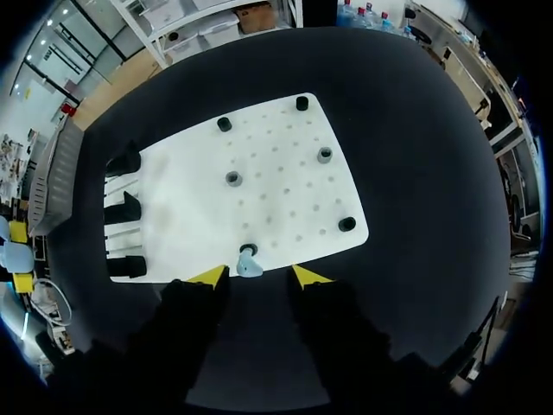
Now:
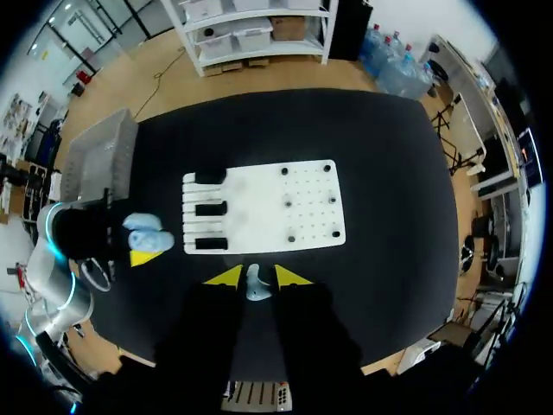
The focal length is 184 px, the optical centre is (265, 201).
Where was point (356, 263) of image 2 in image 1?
[394, 274]
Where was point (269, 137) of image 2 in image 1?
[205, 90]
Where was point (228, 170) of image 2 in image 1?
[148, 148]
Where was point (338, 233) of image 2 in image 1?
[351, 222]
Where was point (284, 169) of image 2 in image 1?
[223, 121]
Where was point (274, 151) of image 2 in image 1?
[211, 104]
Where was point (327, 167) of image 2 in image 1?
[303, 101]
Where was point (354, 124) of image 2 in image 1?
[335, 51]
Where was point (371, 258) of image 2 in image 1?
[419, 259]
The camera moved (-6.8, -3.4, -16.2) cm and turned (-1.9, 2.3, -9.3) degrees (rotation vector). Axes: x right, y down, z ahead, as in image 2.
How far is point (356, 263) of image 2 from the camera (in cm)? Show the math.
Same point in image 1: (394, 274)
Lens distortion: too large to triangulate
Estimated depth ≈ 29.6 cm
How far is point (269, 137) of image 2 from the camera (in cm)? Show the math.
Same point in image 1: (205, 90)
Lens distortion: too large to triangulate
Estimated depth ≈ 34.8 cm
